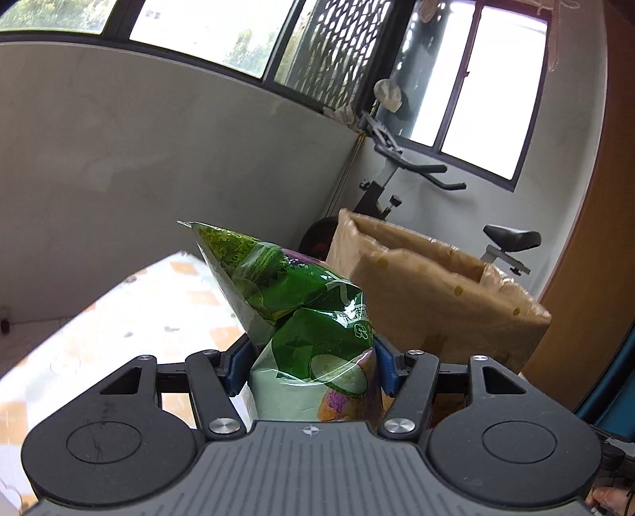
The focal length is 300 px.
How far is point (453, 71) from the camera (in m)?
1.380
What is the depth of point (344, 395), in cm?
10.2
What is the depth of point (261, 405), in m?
0.103
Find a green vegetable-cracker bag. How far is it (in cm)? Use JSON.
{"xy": [314, 370], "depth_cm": 10.5}
